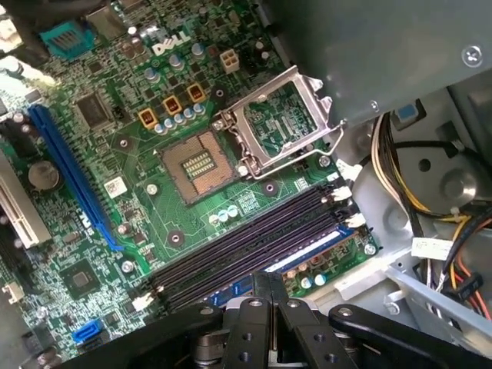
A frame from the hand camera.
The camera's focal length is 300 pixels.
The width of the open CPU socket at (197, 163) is 3.9 cm.
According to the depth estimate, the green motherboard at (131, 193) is 21.2 cm from the camera.
